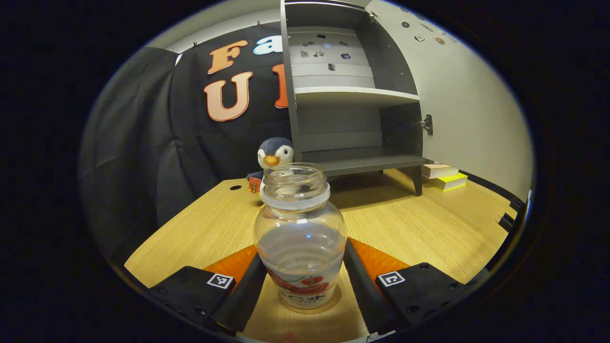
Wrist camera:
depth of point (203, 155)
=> 80.0 centimetres
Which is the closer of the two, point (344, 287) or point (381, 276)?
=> point (381, 276)
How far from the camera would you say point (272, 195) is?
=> 9.3 centimetres
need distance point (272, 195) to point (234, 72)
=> 97.8 centimetres
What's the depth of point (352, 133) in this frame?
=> 59.3 centimetres
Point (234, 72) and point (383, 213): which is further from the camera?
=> point (234, 72)
